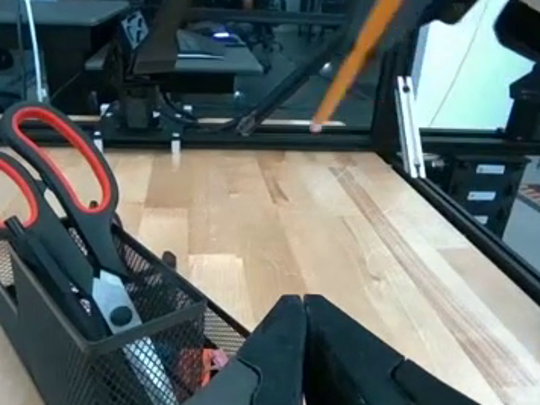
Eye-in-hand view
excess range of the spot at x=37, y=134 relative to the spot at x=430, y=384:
62.8 centimeters
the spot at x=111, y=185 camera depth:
25.2 centimeters
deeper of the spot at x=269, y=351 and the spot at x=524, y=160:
The spot at x=524, y=160
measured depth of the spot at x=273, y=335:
8.1 centimeters
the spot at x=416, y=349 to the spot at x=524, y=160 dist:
57.4 centimeters
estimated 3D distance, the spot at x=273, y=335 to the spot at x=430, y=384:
2.6 centimeters
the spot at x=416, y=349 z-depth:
34.3 centimeters
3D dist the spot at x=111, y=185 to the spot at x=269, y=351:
19.7 centimeters
